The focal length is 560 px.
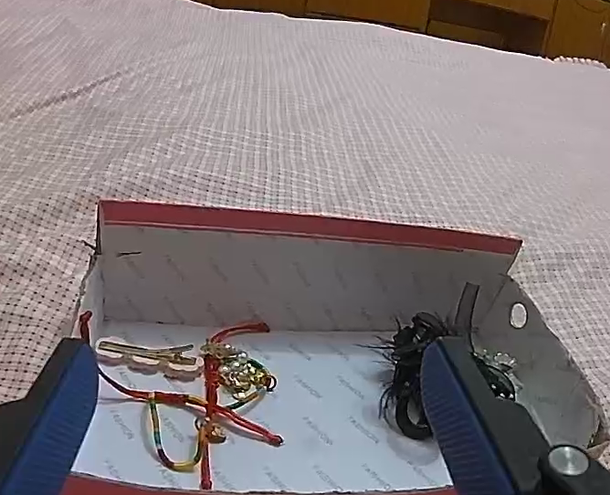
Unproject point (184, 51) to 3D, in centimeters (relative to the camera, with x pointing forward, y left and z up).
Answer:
(85.1, 19.1, 31.7)

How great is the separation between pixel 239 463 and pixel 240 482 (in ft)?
0.040

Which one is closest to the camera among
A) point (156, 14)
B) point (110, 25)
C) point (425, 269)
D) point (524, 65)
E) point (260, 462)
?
point (260, 462)

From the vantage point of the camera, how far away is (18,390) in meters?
0.261

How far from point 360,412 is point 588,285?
0.270 metres

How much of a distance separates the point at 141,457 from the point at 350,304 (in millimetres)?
164

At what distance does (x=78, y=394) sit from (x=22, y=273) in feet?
0.919

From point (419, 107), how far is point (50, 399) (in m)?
0.764

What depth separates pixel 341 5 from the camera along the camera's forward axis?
2053mm

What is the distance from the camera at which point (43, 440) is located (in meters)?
0.080

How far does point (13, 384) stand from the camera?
10.39 inches

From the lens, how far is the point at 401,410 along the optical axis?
11.79 inches

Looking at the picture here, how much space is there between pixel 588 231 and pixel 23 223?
20.84 inches

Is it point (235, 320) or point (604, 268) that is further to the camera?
point (604, 268)

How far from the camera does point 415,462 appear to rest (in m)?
0.282

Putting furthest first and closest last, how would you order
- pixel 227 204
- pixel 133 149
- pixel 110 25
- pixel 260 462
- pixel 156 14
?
pixel 156 14
pixel 110 25
pixel 133 149
pixel 227 204
pixel 260 462

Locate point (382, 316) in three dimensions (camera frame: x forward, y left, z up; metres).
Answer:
(0.365, -0.051, -0.045)

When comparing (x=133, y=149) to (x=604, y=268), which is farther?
(x=133, y=149)

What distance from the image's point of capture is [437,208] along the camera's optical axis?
0.525 meters

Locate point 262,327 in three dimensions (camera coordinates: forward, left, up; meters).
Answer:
(0.355, 0.027, -0.051)

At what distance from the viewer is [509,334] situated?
0.359 m

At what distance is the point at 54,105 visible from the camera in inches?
23.66

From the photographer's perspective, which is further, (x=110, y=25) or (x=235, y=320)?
(x=110, y=25)
